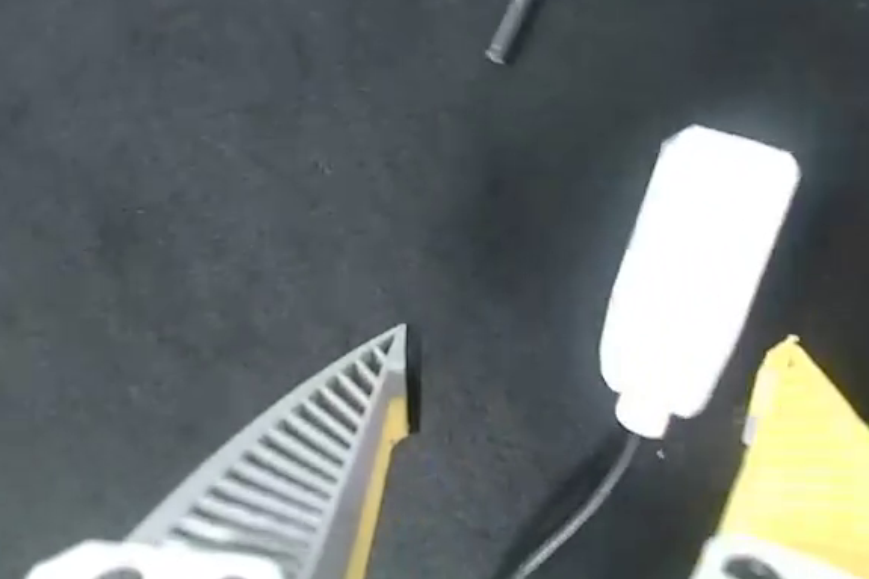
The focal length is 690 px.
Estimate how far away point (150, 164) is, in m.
0.160
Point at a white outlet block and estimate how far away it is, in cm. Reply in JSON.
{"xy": [702, 256], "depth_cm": 11.6}
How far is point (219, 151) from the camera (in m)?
0.158
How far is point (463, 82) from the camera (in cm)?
15.0
